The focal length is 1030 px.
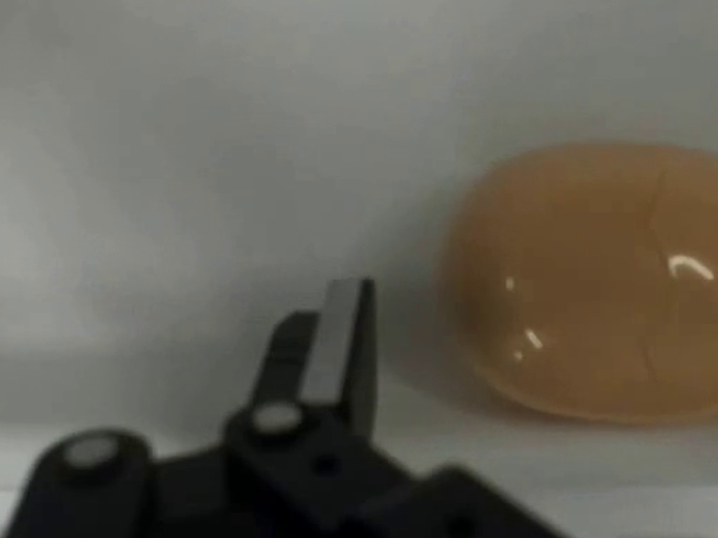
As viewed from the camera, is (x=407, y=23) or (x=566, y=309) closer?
(x=566, y=309)

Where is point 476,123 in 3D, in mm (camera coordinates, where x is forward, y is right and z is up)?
(180, 21, 26)

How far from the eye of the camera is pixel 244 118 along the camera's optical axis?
7.28 inches

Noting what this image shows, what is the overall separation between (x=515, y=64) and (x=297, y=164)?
0.142 feet

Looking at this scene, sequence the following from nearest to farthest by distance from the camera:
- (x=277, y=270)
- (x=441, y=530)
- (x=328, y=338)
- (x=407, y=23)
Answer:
(x=441, y=530), (x=328, y=338), (x=407, y=23), (x=277, y=270)

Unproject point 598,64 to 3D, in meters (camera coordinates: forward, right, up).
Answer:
(0.173, 0.041, 0.035)

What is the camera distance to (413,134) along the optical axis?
18.2cm

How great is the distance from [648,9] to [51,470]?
118mm

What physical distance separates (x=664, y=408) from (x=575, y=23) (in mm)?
66

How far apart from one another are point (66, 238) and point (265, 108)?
0.154 ft

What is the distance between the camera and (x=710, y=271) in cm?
14.6

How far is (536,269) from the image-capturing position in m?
0.15

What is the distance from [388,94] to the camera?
180 mm

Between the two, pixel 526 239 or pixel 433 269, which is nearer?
pixel 526 239

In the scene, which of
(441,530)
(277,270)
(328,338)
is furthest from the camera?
(277,270)

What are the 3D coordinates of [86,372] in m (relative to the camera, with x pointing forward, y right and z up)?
(0.201, -0.051, -0.019)

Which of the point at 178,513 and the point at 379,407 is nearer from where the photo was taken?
the point at 178,513

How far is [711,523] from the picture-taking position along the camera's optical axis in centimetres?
19.2

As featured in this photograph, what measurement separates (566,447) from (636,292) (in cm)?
3.3

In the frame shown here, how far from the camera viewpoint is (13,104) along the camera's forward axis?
189 mm

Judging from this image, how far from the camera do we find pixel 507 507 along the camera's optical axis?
95 mm

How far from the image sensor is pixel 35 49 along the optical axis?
0.605 ft
